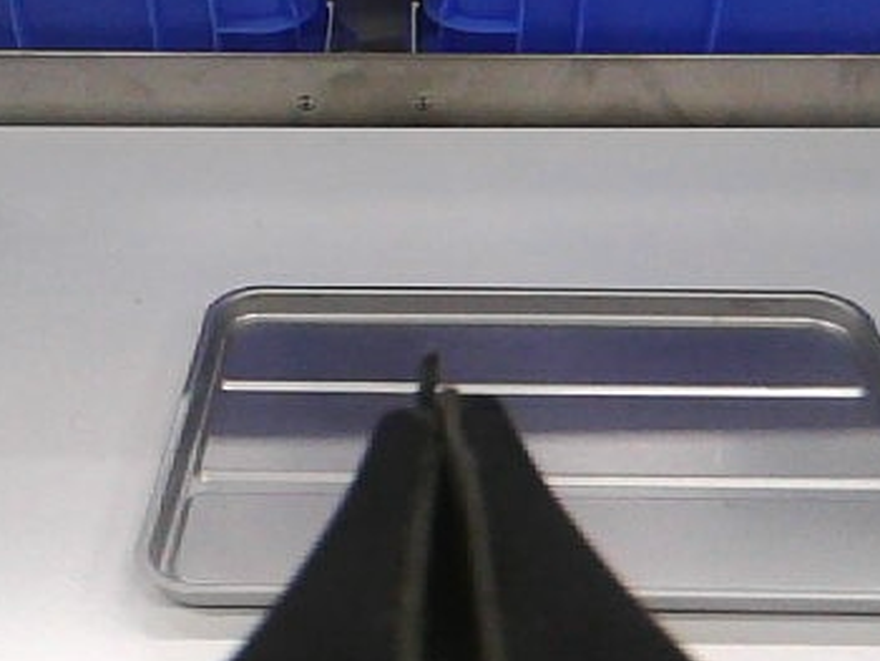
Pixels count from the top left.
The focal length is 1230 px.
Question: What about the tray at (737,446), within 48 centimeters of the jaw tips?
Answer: yes

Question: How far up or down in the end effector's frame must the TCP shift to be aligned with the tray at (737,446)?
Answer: down by 14.8 centimeters

